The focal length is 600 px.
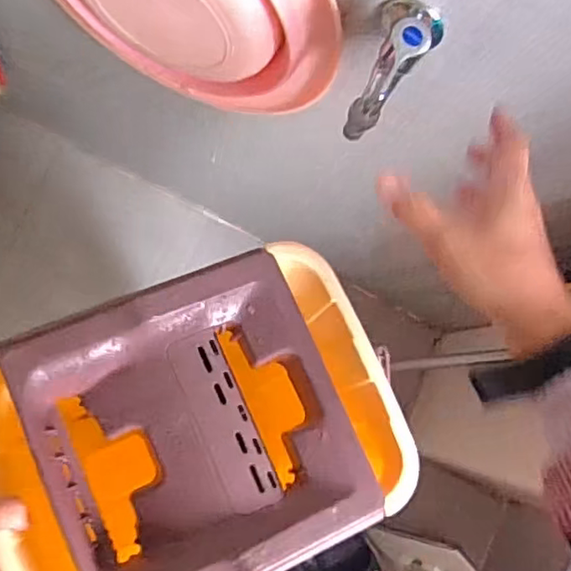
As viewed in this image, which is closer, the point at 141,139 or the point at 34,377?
the point at 34,377

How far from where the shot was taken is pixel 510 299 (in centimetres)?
33.2

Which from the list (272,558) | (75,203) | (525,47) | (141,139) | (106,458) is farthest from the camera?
(75,203)

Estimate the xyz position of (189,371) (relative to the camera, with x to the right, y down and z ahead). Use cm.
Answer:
(-7.1, 6.4, 43.3)

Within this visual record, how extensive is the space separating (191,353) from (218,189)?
2.028ft

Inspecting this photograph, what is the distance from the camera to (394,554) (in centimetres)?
111.0

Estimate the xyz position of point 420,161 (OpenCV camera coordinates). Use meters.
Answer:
(0.142, -0.129, 0.664)

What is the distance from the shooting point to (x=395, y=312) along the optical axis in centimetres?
120.1

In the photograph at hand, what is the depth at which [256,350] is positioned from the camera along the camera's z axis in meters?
0.45

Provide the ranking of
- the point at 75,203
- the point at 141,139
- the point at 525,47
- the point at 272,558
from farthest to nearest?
the point at 75,203
the point at 141,139
the point at 525,47
the point at 272,558

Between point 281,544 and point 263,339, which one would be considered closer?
point 281,544

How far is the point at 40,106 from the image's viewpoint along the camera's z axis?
103.5cm

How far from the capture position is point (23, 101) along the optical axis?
104.0 cm

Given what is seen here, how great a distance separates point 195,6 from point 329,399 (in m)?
0.32

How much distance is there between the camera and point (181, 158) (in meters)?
0.99

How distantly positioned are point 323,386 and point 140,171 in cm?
74.3

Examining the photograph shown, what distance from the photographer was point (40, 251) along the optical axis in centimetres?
108.7

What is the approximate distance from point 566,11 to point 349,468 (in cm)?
32.9

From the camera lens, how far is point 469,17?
0.44 metres

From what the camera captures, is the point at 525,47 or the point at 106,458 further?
the point at 106,458

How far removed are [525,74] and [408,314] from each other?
747 millimetres

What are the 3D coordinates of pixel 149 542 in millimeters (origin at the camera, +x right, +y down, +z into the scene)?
(-101, 191, 430)

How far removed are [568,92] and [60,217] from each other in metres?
0.87
